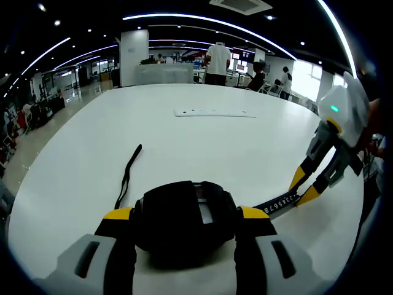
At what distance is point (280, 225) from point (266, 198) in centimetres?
5.0

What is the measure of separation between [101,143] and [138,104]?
0.25 metres

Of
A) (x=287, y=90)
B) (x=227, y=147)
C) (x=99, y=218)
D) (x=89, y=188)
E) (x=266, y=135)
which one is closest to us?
(x=99, y=218)

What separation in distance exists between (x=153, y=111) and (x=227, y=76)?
360.5cm

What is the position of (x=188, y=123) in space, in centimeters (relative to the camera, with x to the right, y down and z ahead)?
(-0.8, -7.2, 33.4)

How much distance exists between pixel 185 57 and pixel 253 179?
6.61 meters

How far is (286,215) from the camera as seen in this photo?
0.14 metres

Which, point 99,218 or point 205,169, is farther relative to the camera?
point 205,169

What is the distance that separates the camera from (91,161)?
0.628 ft

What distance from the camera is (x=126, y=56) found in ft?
13.04

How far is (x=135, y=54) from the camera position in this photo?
13.483ft

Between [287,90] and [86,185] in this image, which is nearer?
[86,185]

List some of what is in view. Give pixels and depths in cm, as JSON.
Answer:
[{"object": "tape measure", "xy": [177, 236], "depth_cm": 6.3}]

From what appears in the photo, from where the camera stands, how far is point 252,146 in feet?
0.90

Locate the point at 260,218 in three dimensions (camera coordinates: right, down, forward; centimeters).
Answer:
(5.2, 5.0, 7.8)

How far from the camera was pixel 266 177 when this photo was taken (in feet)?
0.65

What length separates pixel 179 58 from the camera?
502.1 centimetres

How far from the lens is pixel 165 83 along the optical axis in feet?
2.90
